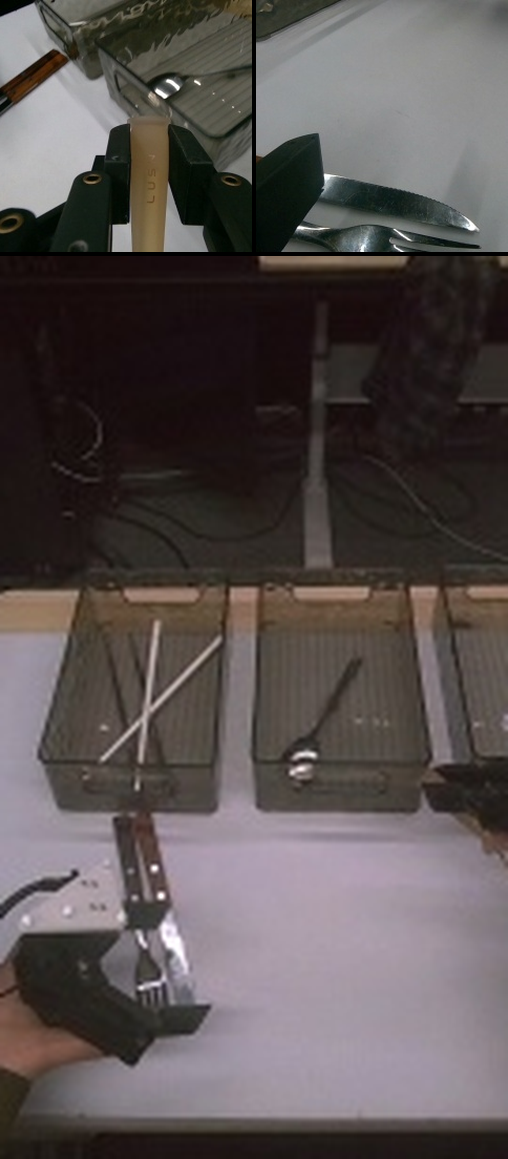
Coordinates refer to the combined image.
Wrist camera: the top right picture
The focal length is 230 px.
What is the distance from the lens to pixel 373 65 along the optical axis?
0.645ft

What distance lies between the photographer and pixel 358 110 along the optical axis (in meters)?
0.165

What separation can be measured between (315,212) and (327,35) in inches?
6.30

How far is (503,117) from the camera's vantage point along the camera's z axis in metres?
0.174

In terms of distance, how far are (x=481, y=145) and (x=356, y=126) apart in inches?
3.48

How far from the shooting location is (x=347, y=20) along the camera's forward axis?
23.6 cm

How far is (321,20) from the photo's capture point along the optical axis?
23.0cm

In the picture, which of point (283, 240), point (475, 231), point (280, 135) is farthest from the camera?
point (280, 135)

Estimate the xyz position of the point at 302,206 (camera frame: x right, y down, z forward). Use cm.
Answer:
(-2.7, 2.7, 8.2)

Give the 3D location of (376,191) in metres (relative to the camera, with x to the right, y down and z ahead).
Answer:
(-0.003, 0.036, 0.127)

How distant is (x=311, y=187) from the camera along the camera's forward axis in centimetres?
8.6

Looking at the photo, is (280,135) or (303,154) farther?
(280,135)

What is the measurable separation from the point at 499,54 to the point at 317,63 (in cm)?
18.4

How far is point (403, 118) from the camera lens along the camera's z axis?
0.165 m

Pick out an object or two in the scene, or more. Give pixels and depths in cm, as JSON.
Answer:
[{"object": "steel fork", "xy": [383, 237], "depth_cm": 11.4}, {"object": "wood-handled knife", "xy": [393, 203], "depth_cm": 12.4}]

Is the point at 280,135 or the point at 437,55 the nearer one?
the point at 280,135

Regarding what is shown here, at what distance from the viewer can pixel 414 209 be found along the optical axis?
12.2 centimetres

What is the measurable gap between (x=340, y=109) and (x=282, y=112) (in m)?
0.036
